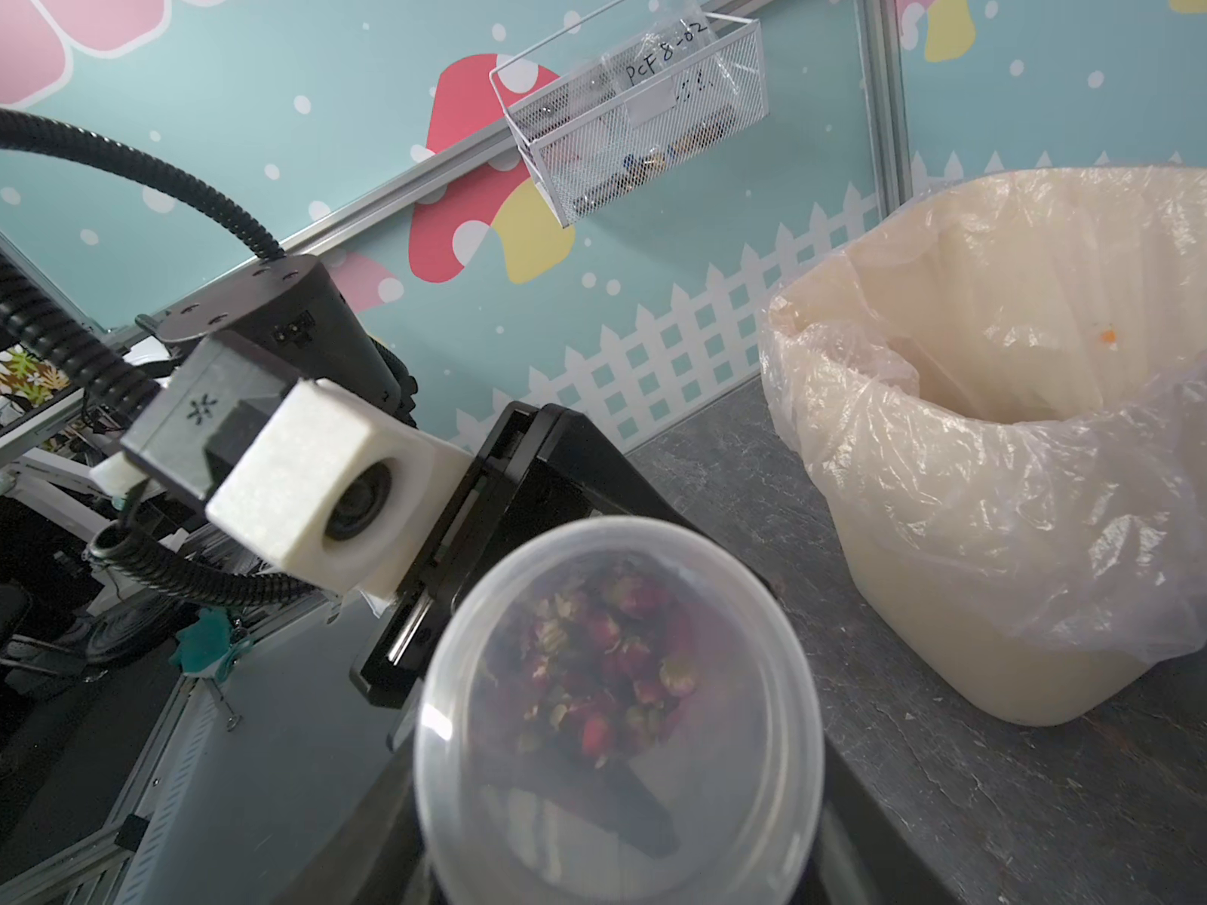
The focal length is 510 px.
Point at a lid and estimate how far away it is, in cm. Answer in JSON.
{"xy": [618, 740], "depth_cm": 7.4}
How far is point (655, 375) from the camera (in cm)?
79.9
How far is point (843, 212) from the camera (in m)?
0.771
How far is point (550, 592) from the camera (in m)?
0.077
